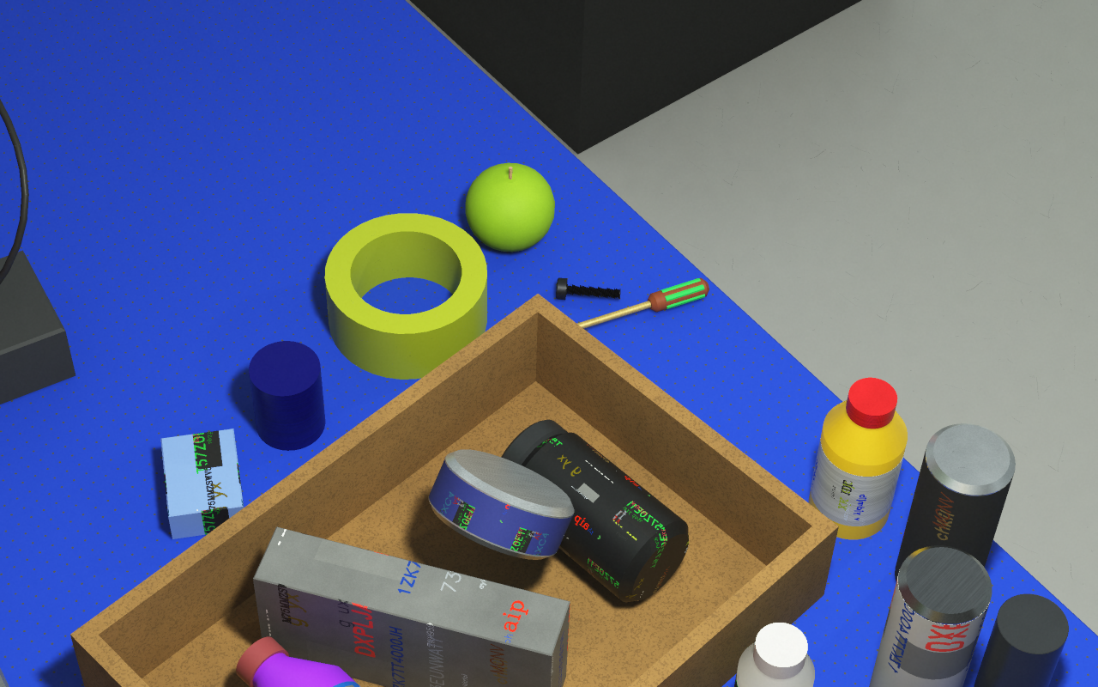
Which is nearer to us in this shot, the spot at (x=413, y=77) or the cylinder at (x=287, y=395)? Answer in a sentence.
The cylinder at (x=287, y=395) is closest.
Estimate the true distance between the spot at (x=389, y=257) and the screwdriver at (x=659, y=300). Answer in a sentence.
It comes to 0.6 feet.
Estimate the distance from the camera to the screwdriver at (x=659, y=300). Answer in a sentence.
It's roughly 4.9 feet from the lens.
